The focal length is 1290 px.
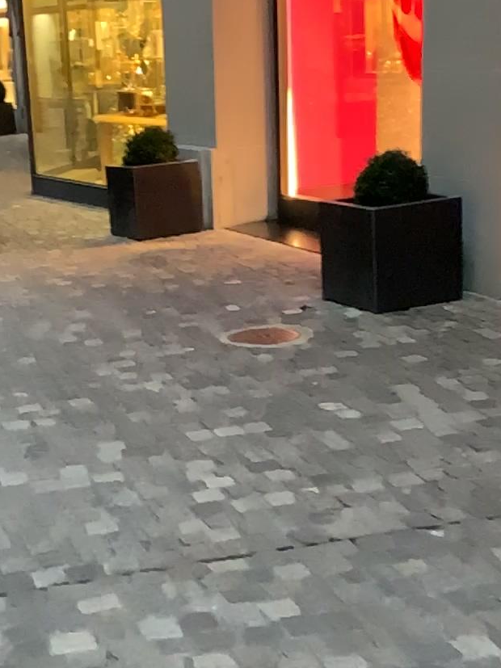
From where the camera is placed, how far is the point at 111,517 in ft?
11.9

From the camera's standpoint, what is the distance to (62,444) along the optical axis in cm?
431

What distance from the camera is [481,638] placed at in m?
2.82

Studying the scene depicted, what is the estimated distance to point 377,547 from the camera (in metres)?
3.36

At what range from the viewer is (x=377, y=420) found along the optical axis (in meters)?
4.43

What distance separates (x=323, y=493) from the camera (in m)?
3.77
